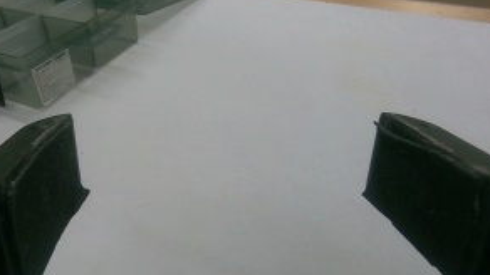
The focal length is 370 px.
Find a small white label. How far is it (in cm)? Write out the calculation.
Location: (52, 74)
Opposite edges: (45, 60), (63, 91)
Apparent size = √((63 − 45)² + (91 − 60)²) = 36 px
True size ≈ 2.6 cm
Distance from the camera = focal length × true size ÷ apparent size = 370 × 2.6 ÷ 36 = 26.7 cm
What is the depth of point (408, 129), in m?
0.08
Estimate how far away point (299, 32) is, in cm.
34.0
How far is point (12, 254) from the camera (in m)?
0.07
